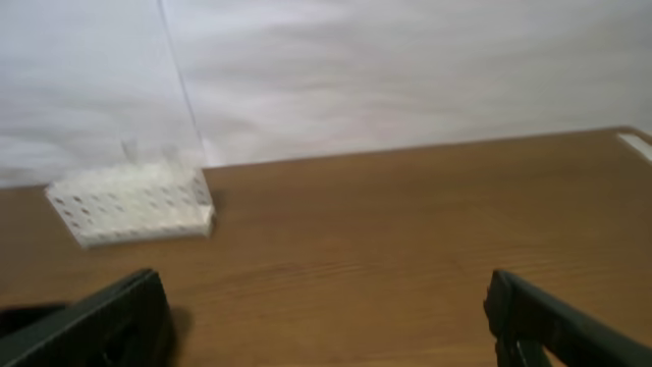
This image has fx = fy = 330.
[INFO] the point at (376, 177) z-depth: 53.5 centimeters
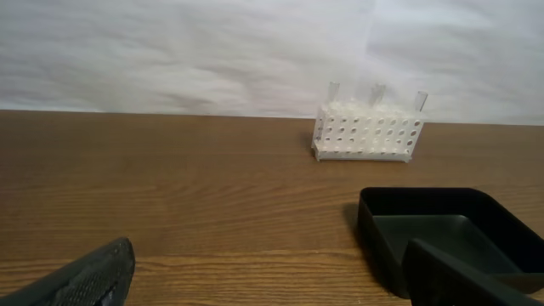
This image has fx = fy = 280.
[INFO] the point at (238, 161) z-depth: 46.7 centimeters
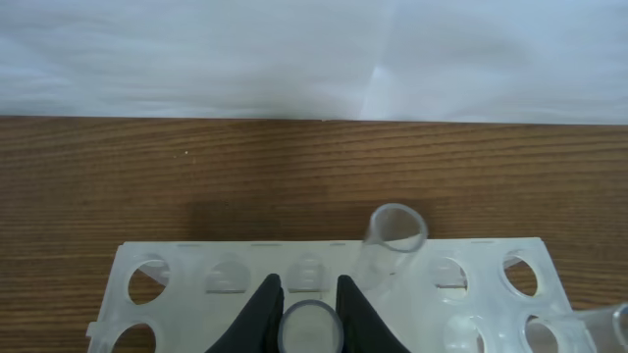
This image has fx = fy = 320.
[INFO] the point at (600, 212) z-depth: 25.0 centimeters
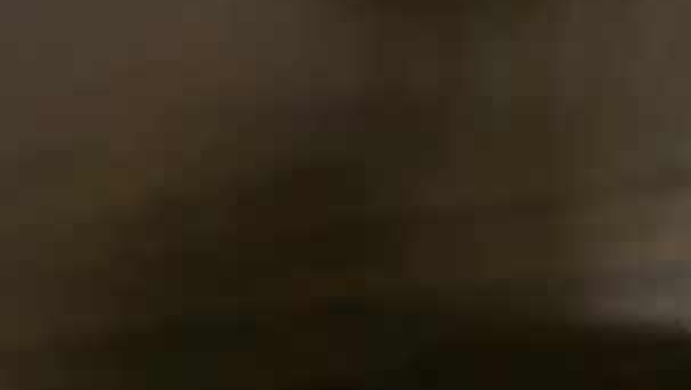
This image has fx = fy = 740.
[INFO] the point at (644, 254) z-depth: 20.3 centimeters
